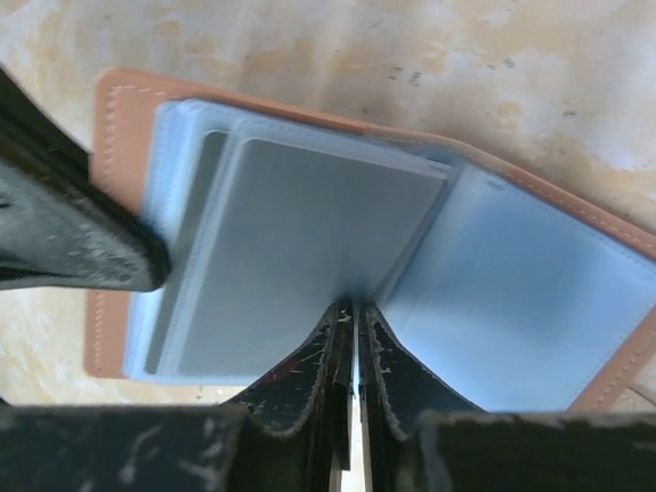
[request] How far off is the spot at 596,105 from whoever took this picture?
[reply] 4.9 in
[request] What depth does the camera see the spot at 542,77 at?
[reply] 5.2 in
[request] Is the spot at 337,78 nearer to the point the photo was taken from than the spot at 341,258?
[reply] no
[request] how far away is the spot at 237,349 from the camera in this shot
[reply] 5.8 in
[request] Depth reading at the spot at 256,192?
[reply] 4.6 in
[request] Say the depth of the spot at 349,78.
[reply] 6.4 in
[request] I'm wondering how far the spot at 542,77 is from the spot at 237,349.
[reply] 4.6 in
[request] Distance of the spot at 596,105 relative to the spot at 256,192?
[reply] 3.6 in
